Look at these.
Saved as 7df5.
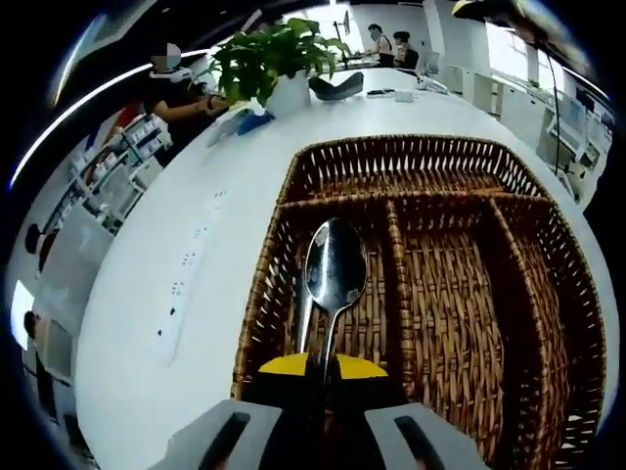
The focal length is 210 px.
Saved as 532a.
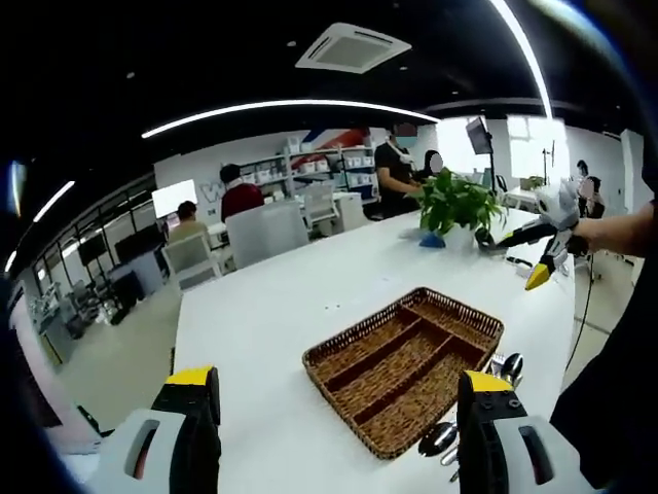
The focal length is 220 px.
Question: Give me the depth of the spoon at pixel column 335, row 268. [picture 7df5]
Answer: 0.134m

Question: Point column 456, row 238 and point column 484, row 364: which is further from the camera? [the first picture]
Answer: point column 456, row 238

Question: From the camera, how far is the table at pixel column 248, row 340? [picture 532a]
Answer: 0.510m

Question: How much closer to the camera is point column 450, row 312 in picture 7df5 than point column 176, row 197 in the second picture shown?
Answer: 1.930m

